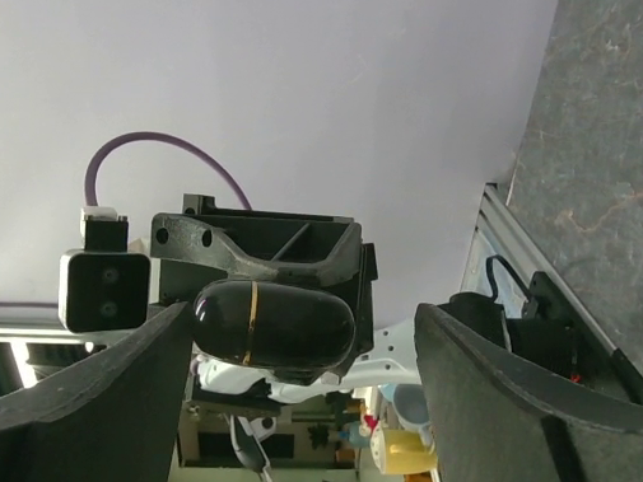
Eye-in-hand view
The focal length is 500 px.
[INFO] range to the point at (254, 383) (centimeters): 54
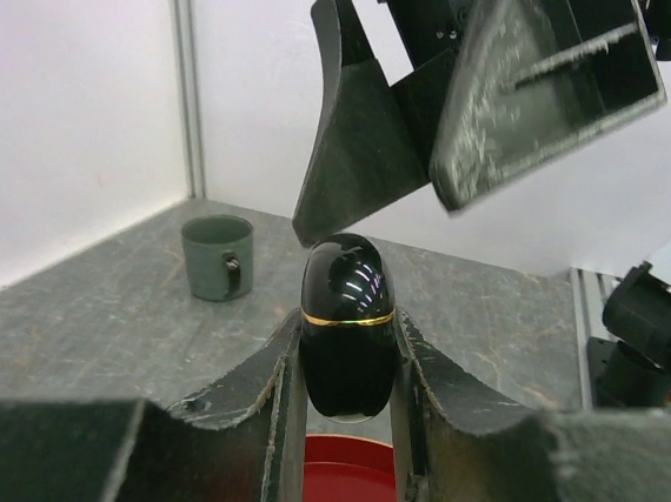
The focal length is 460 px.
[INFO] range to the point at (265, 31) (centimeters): 78
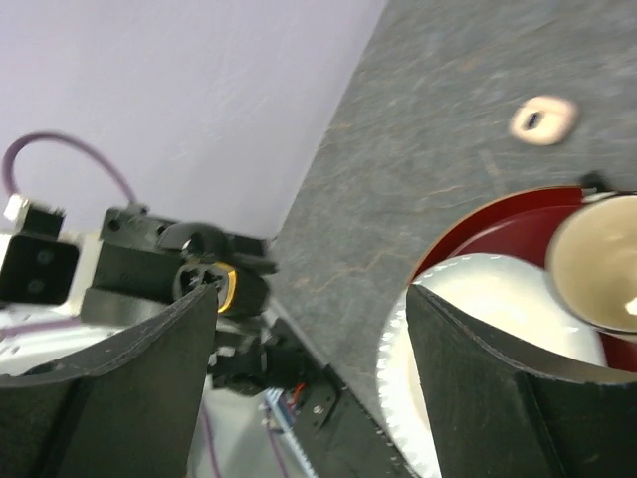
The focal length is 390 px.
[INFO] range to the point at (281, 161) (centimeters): 79
